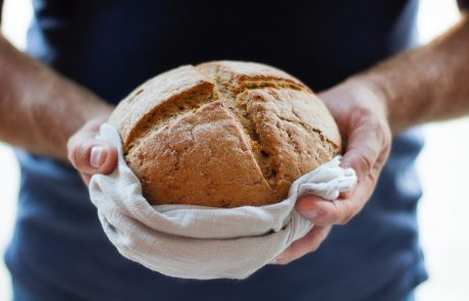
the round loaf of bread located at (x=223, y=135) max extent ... 19.5 cm.
